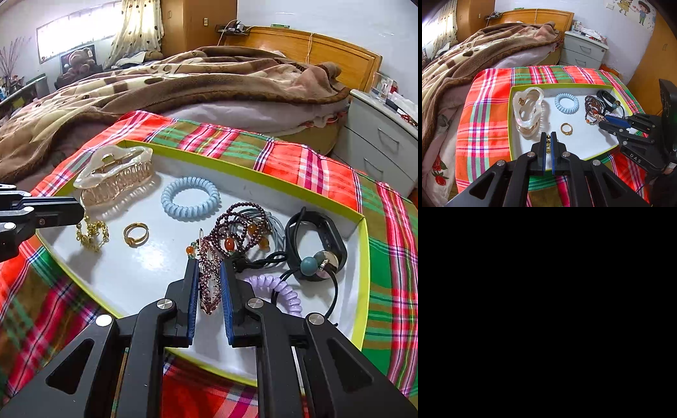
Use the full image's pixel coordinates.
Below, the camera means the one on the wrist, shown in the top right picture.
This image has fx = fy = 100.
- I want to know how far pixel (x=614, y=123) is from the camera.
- 14.2 centimeters.
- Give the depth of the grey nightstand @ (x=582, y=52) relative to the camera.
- 72.2 centimeters.
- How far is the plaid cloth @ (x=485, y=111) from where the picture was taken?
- 16.5 centimeters.
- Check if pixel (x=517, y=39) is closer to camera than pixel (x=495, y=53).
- No.
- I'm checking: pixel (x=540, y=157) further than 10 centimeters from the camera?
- No.
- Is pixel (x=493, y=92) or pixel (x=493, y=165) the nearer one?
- Pixel (x=493, y=165).
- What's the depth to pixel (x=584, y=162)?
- 7.3 centimeters.
